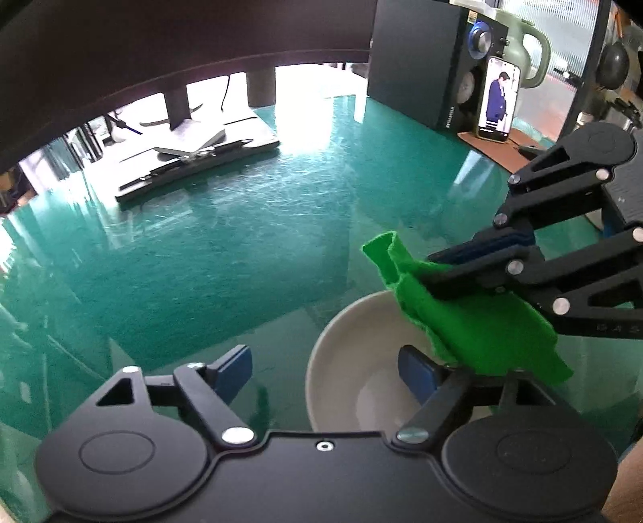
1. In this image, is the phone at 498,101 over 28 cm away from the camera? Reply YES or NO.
YES.
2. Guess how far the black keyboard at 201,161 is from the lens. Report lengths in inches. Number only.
12.1
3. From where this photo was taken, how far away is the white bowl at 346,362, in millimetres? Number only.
149
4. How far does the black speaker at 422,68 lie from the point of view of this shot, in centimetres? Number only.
37.6
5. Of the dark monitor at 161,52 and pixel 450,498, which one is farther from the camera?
dark monitor at 161,52
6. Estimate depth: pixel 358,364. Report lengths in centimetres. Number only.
15.2
